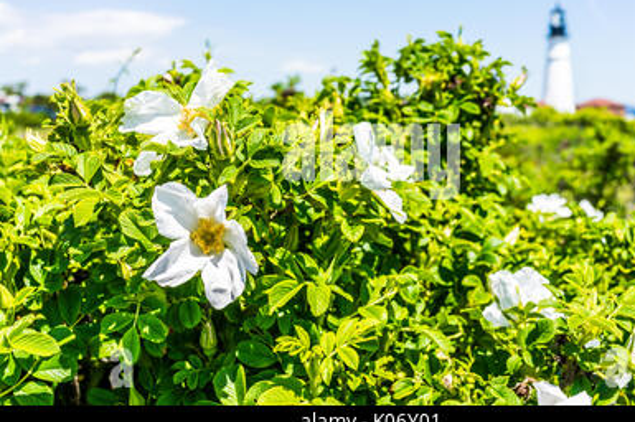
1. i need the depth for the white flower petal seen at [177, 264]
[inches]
22.1 inches.
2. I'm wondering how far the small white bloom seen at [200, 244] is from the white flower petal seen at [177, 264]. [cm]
1.9 centimetres.
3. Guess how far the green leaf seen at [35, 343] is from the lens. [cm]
58.9 centimetres.
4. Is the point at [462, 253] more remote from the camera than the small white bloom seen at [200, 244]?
Yes.
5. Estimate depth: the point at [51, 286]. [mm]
645 millimetres.
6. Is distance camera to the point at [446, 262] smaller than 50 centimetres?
No.
